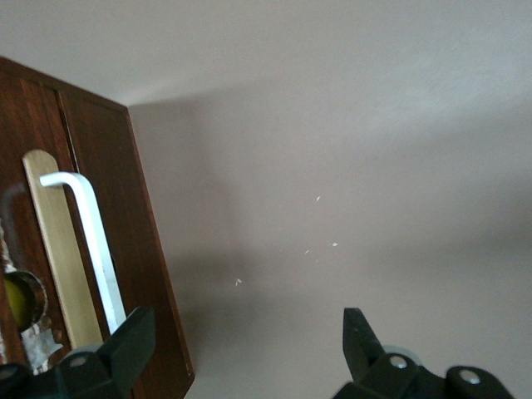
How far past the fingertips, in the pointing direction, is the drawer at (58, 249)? ~7.4 cm
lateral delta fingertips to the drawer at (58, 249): left 14.5 cm
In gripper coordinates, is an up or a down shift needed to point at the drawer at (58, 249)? up
